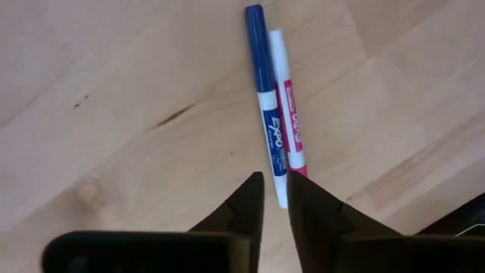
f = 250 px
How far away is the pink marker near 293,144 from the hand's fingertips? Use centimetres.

roughly 6.1 cm

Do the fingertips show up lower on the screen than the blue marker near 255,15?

yes

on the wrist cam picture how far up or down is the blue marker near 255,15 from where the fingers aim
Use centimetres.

up 7.3 cm

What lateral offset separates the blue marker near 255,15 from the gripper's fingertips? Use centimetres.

left 0.5 cm

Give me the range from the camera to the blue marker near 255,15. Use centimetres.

roughly 13.1 cm

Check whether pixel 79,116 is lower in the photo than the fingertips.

no

